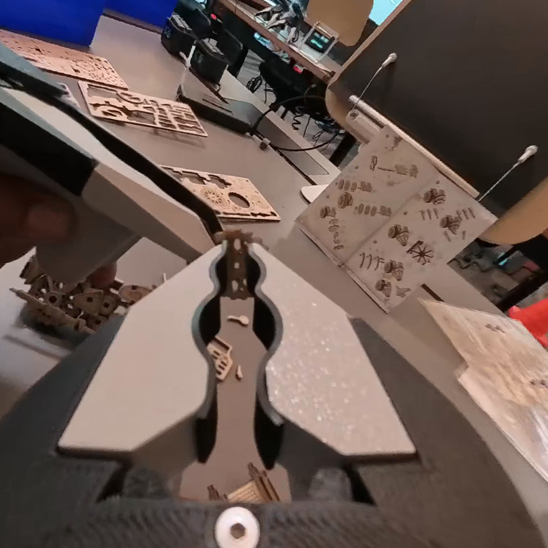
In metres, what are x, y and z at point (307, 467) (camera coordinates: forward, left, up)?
(0.071, -0.006, -0.037)

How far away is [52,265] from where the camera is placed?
5.73 inches

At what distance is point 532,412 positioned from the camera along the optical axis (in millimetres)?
491

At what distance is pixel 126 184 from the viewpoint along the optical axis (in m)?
0.130

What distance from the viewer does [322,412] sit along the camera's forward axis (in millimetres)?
72

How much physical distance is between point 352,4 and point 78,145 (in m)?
2.138

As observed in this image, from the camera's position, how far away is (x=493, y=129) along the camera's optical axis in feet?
1.565

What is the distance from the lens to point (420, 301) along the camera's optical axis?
553 millimetres

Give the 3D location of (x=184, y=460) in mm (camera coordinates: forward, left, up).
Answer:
(71, 18, -37)

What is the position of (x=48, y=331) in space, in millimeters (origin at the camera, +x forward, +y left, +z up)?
(226, 148, -37)

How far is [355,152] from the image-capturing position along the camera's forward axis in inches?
124.32

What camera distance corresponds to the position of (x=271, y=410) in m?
0.071

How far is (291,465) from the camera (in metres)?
0.074
